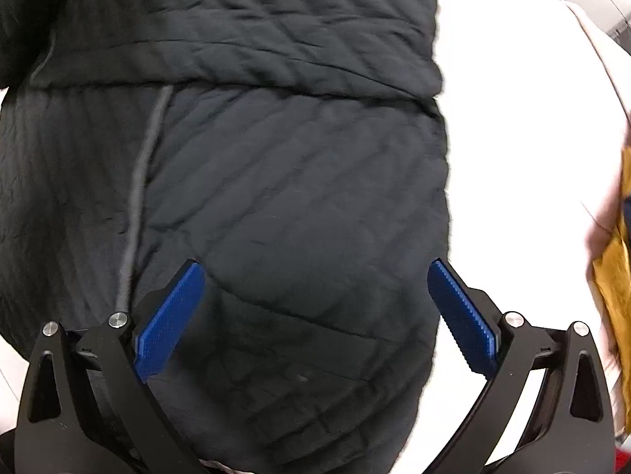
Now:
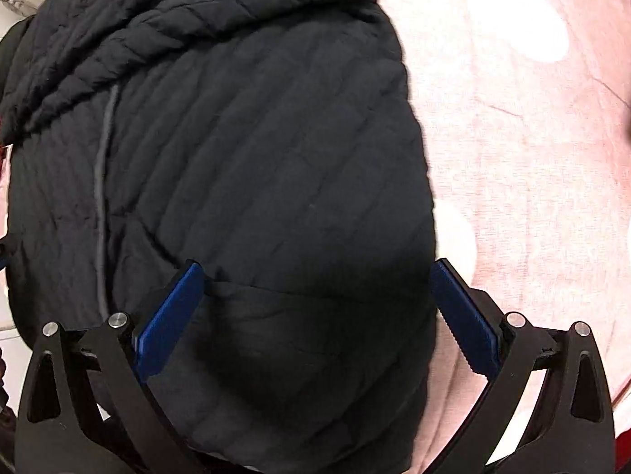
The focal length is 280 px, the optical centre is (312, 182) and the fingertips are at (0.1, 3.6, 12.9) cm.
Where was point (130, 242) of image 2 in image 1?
[168, 258]
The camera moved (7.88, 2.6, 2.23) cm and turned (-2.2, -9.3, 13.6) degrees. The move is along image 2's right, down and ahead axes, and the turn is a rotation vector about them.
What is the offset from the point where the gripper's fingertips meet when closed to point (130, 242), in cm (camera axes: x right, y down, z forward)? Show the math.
In image 1: (168, 258)
Lens distortion: too large to triangulate
Estimated depth: about 17.3 cm
Right of the camera: about -13.6 cm
Down from the camera: about 4.4 cm
Offset = (right, down, depth) - fingertips = (-13.6, 4.4, 17.3) - (0.1, 3.6, 12.9) = (-13.7, 0.8, 4.4) cm
If I closed now, would that point be between the fingertips? no
